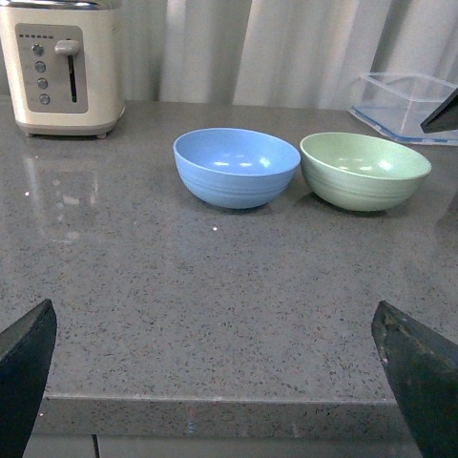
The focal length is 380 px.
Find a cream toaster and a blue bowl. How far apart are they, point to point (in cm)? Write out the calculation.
Cream toaster: at (62, 45), depth ≈ 46.9 cm
Blue bowl: at (255, 156), depth ≈ 45.7 cm
Offset in the image plane ≈ 27.5 cm
Depth offset = 46.9 - 45.7 = 1.2 cm
Distance = √(offset in the image plane² + depth offset²) = √(27.5² + 1.2²) = 27.5 cm
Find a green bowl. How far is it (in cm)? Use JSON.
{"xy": [345, 180], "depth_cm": 37.3}
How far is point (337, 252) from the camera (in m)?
0.35
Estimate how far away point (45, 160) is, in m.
0.51
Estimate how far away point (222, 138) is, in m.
0.46
